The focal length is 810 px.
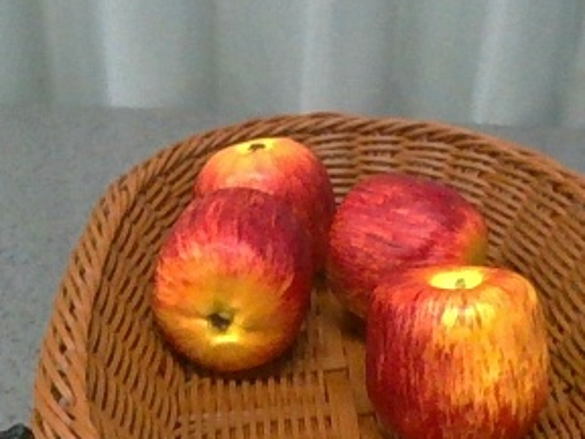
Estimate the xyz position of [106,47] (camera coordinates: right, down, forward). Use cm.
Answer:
(-14.9, -13.7, 66.1)

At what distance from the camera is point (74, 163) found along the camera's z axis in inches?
22.03

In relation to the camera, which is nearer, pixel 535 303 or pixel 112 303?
pixel 535 303

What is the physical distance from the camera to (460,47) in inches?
26.37

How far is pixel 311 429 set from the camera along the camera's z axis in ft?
1.01

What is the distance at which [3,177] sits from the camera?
535 millimetres

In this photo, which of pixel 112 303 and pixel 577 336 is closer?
pixel 112 303

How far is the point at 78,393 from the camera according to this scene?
236 millimetres

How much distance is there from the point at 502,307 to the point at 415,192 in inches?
3.41

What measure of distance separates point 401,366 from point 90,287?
0.379 feet

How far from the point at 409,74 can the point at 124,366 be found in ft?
1.54

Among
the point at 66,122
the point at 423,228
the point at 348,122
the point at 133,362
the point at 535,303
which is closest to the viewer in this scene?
the point at 535,303

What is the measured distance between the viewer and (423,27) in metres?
0.68

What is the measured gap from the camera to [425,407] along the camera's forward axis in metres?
0.27

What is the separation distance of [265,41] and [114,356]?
441mm

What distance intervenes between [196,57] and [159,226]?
0.34m

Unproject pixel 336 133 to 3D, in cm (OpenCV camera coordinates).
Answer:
(2.4, -4.7, 45.5)

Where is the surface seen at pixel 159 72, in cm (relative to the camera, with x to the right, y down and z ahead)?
(-10.9, -12.0, 67.2)

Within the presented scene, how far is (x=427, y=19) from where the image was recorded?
67.4 centimetres

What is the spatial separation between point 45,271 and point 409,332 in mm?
232

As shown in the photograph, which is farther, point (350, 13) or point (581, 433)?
point (350, 13)

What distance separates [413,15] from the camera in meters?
0.68

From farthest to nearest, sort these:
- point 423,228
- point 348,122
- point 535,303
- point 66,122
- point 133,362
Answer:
point 66,122 → point 348,122 → point 423,228 → point 133,362 → point 535,303
